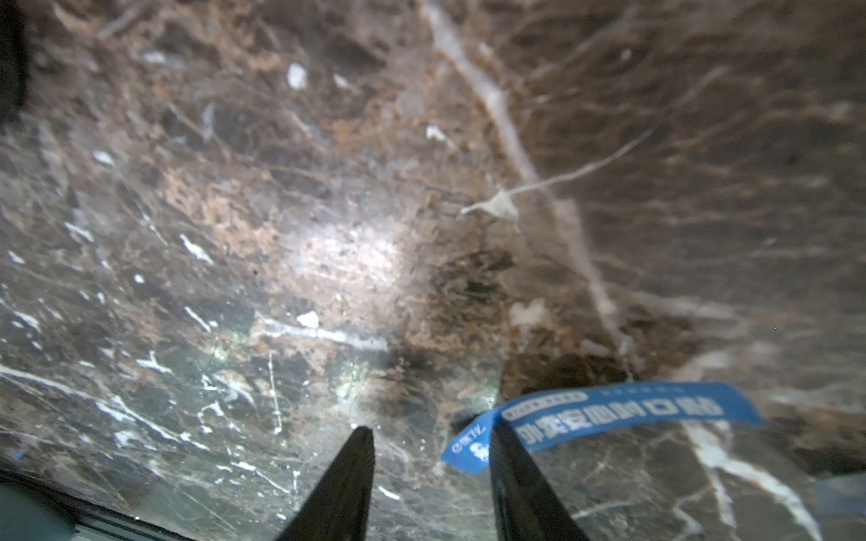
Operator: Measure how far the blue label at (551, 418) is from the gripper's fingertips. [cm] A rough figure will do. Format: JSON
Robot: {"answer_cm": 4}
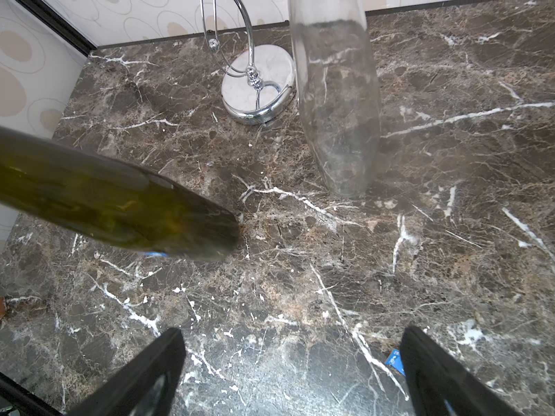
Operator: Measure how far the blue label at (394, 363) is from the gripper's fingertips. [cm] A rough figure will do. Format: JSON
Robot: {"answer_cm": 24}
